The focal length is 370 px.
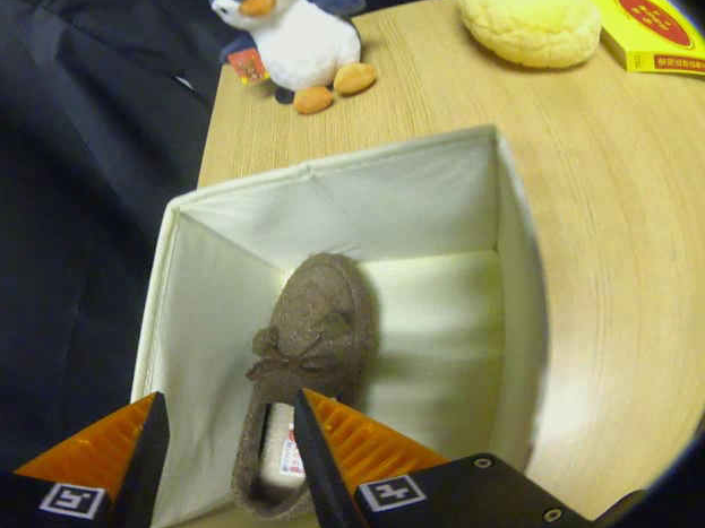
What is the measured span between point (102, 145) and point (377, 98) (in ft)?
1.898

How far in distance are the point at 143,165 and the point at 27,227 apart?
307mm

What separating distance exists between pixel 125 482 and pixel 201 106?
879 millimetres

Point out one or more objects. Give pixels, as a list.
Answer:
- open box [516,254]
- wooden table [624,198]

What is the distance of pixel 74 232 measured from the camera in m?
0.563

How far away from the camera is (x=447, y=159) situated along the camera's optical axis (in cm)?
16.0

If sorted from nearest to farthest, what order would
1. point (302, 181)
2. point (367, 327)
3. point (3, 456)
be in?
point (302, 181) < point (367, 327) < point (3, 456)

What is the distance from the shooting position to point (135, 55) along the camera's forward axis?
0.554 metres

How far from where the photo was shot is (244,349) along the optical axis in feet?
0.864

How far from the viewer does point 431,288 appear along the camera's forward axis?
0.967 feet

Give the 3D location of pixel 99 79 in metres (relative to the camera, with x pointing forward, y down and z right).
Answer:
(0.523, -0.431, -0.469)

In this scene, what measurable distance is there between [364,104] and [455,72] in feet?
0.389

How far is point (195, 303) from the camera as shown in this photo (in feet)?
0.698

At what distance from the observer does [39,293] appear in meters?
0.483

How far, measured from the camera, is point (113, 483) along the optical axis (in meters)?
0.065

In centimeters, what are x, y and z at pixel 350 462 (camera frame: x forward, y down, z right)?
(9.5, 6.6, 0.4)

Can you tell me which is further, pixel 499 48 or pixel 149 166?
pixel 149 166

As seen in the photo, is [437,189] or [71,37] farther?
[71,37]
